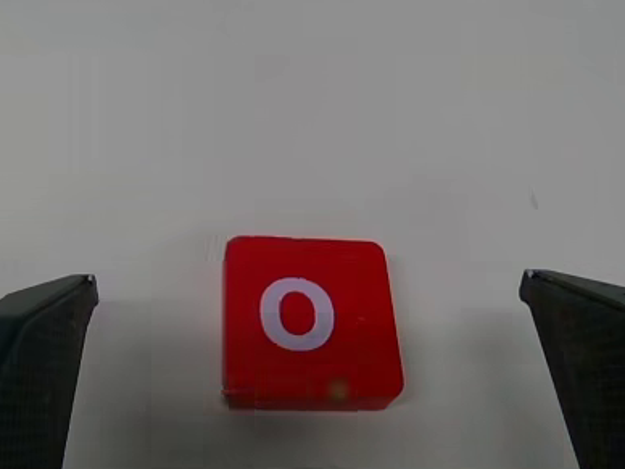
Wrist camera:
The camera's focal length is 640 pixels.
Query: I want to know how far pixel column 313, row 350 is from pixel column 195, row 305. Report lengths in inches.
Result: roughly 1.0 in
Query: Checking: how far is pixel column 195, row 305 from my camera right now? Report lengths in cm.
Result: Approximately 12.1 cm.
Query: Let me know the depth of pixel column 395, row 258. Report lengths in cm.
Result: It's 13.5 cm away.
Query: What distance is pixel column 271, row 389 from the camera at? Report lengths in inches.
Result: The depth is 4.2 in.
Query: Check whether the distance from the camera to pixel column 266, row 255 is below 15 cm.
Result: Yes.
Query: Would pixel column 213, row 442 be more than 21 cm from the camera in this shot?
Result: No.
